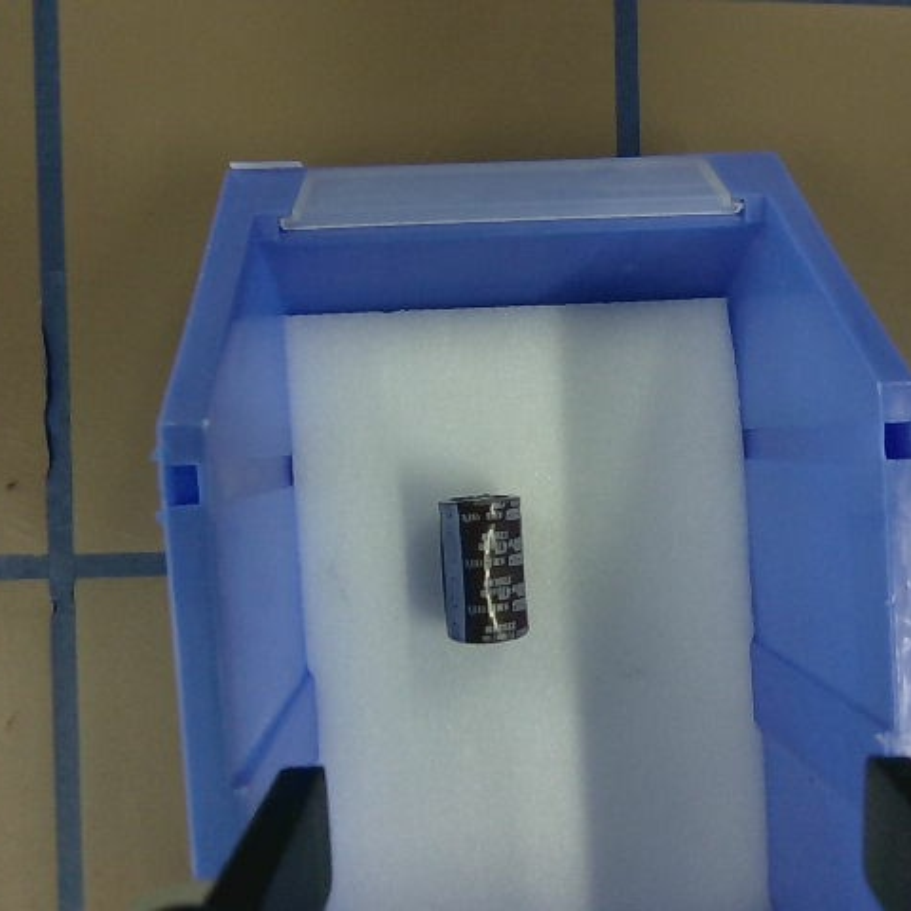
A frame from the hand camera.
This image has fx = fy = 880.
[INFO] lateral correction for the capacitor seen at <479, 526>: 29 millimeters left
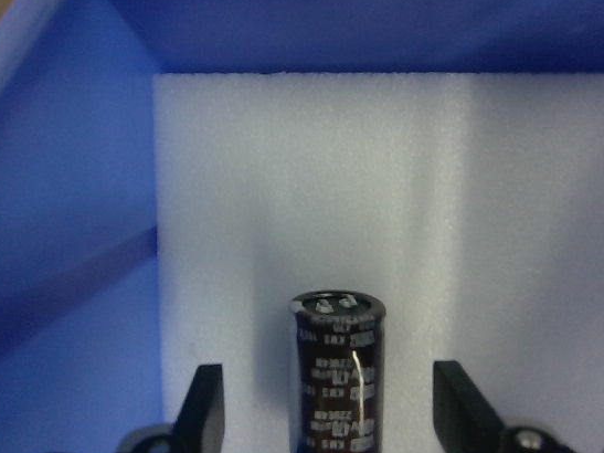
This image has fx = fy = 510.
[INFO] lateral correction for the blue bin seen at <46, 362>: 74 millimeters left
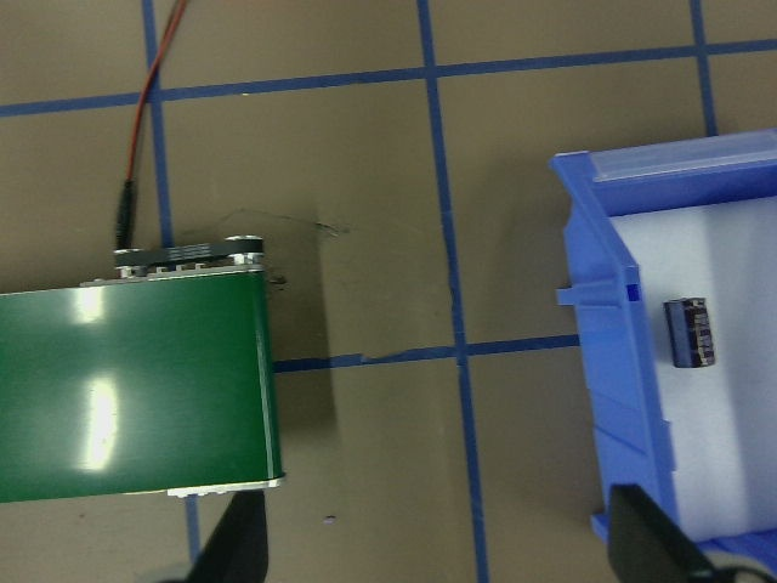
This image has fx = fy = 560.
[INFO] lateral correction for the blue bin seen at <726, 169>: 237 millimeters right
